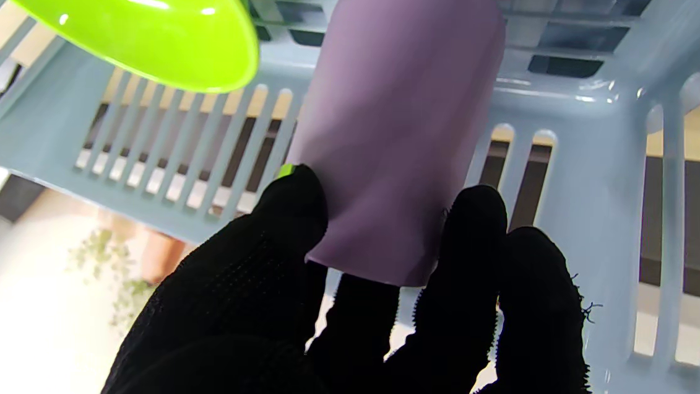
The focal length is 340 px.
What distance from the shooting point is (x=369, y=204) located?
0.109 meters

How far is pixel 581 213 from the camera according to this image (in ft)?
0.565

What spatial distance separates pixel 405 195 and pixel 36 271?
2.467 feet

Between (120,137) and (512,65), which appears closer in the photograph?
(512,65)

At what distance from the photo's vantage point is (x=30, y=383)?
49.7cm

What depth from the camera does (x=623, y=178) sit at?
163 millimetres

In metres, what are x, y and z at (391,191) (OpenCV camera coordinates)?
(0.013, -0.002, 0.109)

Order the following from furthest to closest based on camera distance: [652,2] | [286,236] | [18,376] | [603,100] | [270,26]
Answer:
[18,376] → [270,26] → [603,100] → [652,2] → [286,236]

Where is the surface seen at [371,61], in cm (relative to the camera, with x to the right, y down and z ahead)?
(0.6, -4.2, 10.8)

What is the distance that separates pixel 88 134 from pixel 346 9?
0.265 meters

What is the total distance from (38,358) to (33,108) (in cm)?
50.1

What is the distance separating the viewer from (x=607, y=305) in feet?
0.486

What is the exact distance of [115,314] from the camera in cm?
52.1

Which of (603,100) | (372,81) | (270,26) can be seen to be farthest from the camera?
(270,26)

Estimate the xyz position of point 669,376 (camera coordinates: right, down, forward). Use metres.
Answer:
(0.106, 0.060, 0.118)

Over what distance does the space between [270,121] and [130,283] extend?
1.567 ft

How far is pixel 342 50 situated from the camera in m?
0.113

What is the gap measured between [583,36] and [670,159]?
6.2cm

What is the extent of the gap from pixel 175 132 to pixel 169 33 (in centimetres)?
7.8

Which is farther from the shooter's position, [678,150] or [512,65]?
[512,65]

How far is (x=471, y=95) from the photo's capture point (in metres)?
0.116

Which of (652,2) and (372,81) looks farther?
(652,2)

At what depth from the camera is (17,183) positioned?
0.719m
